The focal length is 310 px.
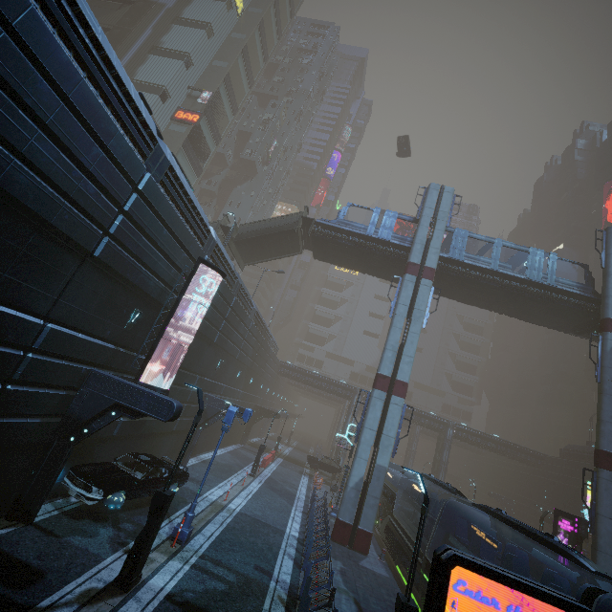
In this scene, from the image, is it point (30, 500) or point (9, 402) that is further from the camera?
point (30, 500)

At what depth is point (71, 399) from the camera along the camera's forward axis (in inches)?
421

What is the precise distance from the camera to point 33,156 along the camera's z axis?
24.1 feet

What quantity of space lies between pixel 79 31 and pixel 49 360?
30.0 ft

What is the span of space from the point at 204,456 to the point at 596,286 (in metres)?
74.0

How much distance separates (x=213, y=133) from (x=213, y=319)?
3325 centimetres

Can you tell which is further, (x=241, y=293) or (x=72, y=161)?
(x=241, y=293)

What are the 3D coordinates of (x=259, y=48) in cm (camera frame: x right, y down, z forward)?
(-701, -3898, 4628)

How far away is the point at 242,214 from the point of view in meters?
53.1

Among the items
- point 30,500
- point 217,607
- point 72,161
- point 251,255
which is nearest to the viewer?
point 72,161

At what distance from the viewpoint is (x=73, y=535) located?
10031mm

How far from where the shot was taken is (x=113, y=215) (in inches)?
395

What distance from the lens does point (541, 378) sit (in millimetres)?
66375

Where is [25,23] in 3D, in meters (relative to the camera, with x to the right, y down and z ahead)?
(-5.93, -5.97, 6.46)

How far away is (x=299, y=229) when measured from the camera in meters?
28.0

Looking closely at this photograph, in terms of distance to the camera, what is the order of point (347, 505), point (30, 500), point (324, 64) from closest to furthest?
point (30, 500) → point (347, 505) → point (324, 64)

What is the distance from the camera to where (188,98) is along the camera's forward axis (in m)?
38.4

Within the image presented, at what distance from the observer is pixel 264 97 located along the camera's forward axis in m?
61.9

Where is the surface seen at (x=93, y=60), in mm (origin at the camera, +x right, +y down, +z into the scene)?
(-5970, -6882, 8586)

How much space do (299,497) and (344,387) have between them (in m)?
23.1

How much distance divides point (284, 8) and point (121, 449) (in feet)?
215

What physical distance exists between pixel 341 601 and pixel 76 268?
1561 centimetres

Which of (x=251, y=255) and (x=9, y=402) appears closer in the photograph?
(x=9, y=402)
